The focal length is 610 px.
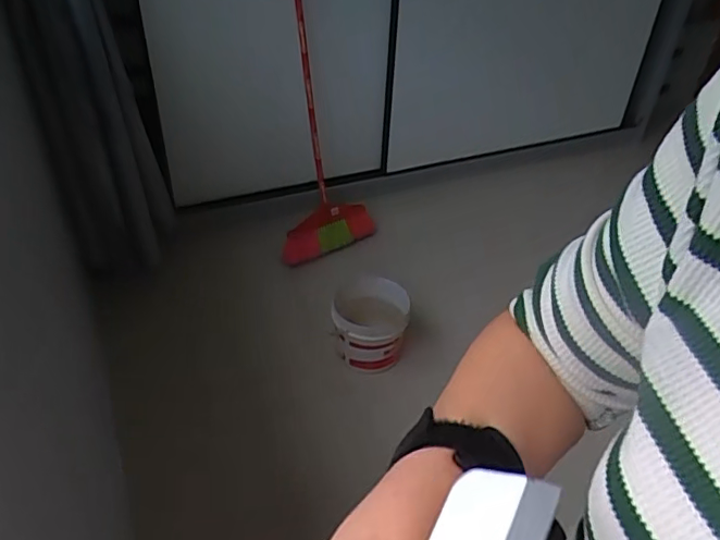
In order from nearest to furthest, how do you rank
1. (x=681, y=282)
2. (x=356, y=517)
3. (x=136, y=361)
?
(x=681, y=282)
(x=356, y=517)
(x=136, y=361)

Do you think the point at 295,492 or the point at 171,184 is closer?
the point at 171,184

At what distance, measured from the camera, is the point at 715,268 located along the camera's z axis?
0.21 meters

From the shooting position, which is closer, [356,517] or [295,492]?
[356,517]

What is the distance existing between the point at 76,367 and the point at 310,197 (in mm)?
1082

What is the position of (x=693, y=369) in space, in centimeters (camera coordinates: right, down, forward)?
(11.6, 3.5, 21.2)

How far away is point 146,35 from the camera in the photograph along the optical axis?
1985 millimetres

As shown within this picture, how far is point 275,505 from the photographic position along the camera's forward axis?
2.53m

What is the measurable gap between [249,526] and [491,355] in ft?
7.75

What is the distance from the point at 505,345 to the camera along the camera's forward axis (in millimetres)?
347

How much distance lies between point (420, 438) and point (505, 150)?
8.335ft

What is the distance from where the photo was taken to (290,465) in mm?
2537

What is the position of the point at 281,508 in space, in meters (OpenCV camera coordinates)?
(-0.330, 1.000, 2.541)

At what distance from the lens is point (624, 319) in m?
0.28

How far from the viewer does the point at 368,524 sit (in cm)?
25.0

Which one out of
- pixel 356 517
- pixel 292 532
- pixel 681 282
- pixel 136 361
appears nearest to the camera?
pixel 681 282

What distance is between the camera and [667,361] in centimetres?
22.0

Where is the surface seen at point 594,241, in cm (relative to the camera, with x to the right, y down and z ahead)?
(12.1, -1.5, 31.2)

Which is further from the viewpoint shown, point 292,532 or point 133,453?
point 292,532

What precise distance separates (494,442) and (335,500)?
2508 millimetres

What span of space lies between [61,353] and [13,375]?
0.16 m

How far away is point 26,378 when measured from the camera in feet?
6.79
